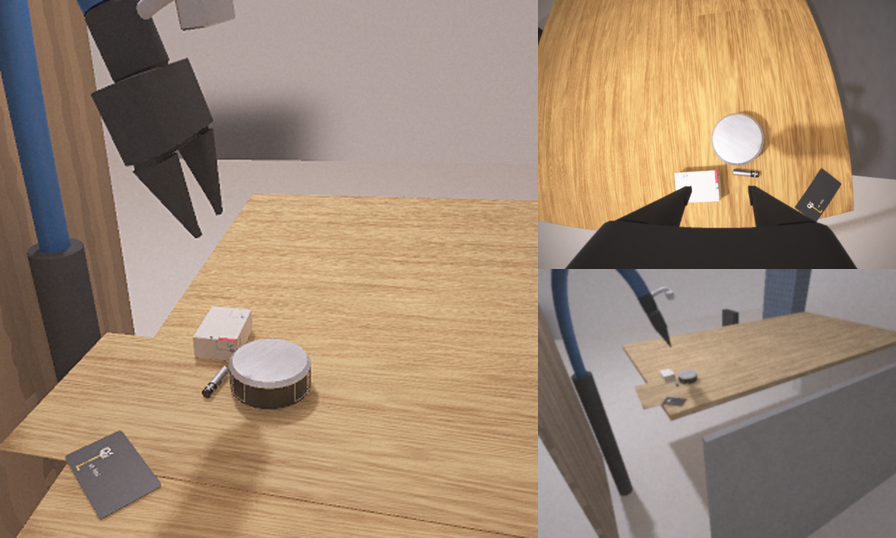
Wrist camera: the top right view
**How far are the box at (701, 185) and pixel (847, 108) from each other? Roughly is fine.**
Close to 79 cm.

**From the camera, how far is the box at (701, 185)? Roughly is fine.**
32 cm from the camera.

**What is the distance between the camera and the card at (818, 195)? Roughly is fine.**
Somewhere near 31 cm.

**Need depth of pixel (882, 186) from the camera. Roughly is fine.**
Looks like 100 cm.

